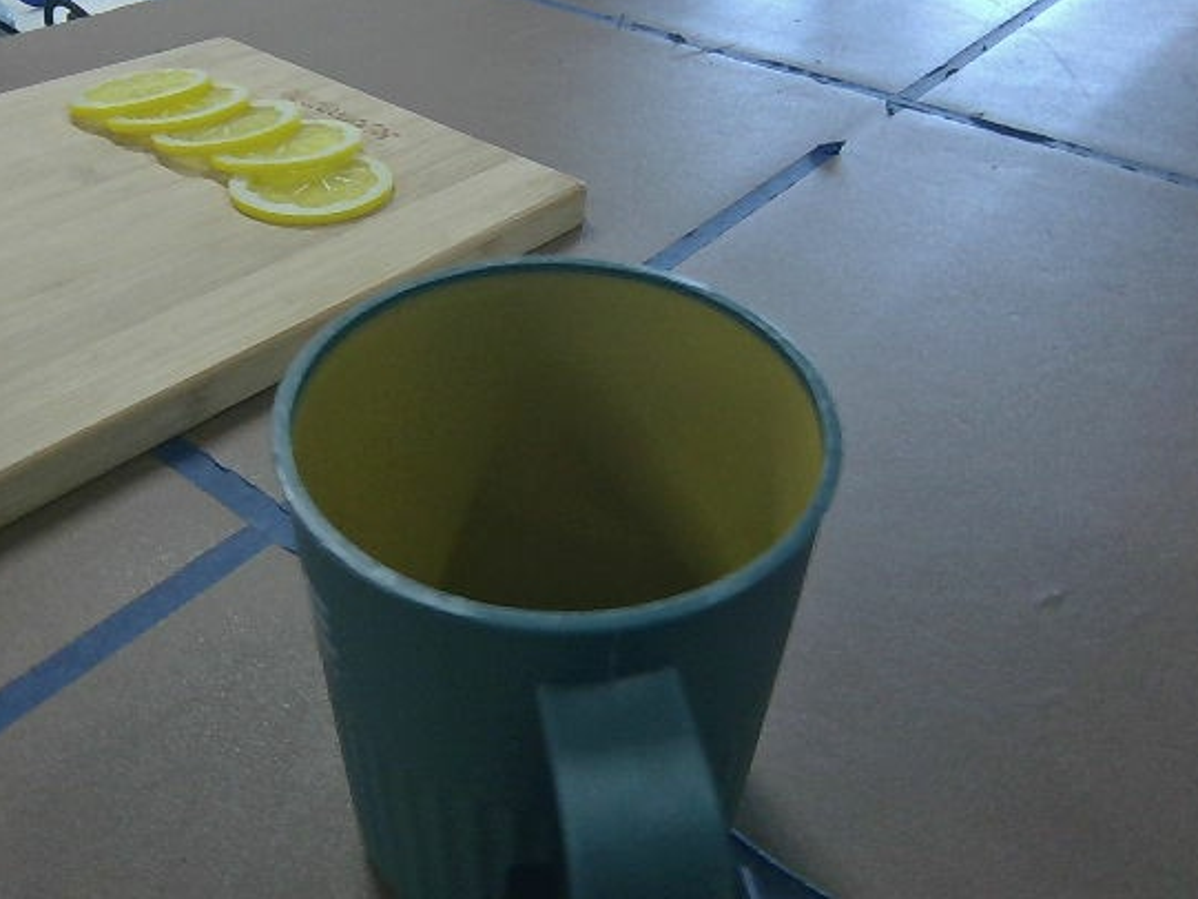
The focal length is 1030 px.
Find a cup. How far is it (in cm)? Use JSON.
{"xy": [561, 468], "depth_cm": 20.4}
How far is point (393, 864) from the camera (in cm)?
17.7
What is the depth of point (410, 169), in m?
0.399
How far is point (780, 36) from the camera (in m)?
0.601
